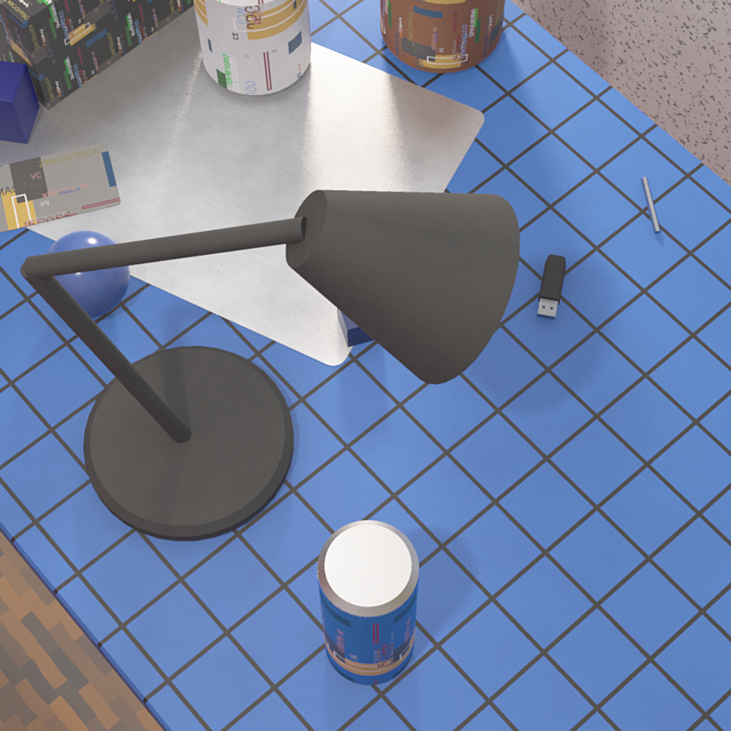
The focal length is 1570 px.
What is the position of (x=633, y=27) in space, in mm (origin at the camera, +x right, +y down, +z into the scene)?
(250, -316, 1466)

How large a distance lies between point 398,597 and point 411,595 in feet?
0.034

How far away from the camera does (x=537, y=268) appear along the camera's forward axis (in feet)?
3.446

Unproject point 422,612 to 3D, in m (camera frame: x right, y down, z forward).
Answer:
(0.034, 0.148, 0.940)

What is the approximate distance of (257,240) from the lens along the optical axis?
756mm

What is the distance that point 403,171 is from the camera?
108.7 centimetres

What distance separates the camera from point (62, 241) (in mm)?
1001

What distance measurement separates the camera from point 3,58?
3.653 feet

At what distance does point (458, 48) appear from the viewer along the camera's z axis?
1096 millimetres

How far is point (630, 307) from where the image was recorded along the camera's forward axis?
1036mm

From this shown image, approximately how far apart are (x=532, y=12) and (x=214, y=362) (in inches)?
29.06

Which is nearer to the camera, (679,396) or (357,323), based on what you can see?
(357,323)

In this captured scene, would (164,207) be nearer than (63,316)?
No

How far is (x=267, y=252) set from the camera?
41.62 inches

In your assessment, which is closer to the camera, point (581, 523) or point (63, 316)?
point (63, 316)

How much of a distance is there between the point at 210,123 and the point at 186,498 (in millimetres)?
293

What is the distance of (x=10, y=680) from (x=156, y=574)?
0.889 meters

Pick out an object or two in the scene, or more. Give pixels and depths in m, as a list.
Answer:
- can (368, 601): 0.804 m
